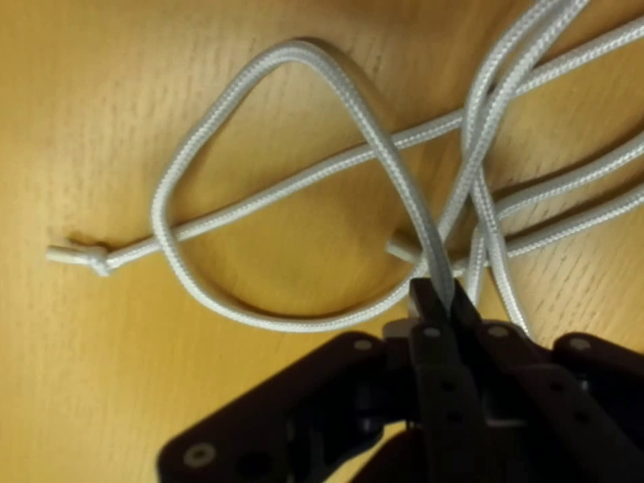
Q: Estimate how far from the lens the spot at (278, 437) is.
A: 4 inches.
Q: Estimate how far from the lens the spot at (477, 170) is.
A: 7 inches.
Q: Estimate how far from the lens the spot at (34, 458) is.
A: 11 inches.
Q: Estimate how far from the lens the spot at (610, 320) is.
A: 8 inches.
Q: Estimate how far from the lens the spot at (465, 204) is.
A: 8 inches.
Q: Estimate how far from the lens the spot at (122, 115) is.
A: 8 inches.
